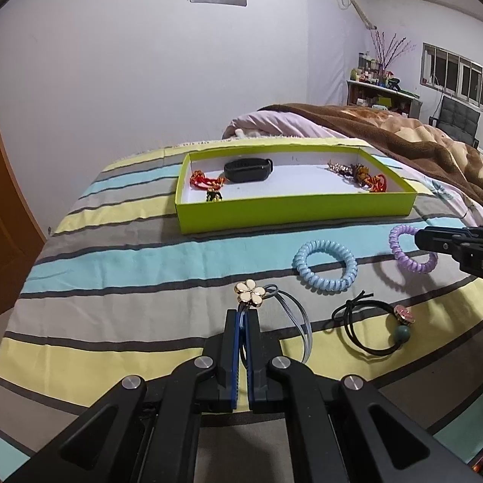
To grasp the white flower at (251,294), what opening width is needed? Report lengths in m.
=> 0.017 metres.
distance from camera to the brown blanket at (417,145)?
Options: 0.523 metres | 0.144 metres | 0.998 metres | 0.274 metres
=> 0.523 metres
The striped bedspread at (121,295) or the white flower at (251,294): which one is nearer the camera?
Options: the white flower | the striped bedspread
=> the white flower
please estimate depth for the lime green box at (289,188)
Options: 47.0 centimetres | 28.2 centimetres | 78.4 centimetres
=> 28.2 centimetres
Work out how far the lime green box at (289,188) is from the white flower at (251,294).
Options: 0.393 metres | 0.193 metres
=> 0.193 metres
